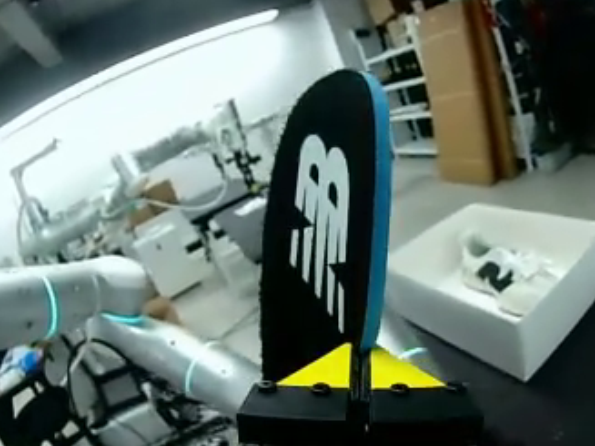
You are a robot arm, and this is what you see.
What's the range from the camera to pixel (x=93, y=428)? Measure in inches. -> Around 61.3 in.
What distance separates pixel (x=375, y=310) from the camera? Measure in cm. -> Around 11.4 cm.
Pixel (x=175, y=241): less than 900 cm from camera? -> Yes.
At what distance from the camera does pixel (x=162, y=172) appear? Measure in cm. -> Around 422.6 cm.
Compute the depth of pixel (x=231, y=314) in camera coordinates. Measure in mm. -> Around 3006 mm.
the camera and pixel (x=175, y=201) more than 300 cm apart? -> Yes.
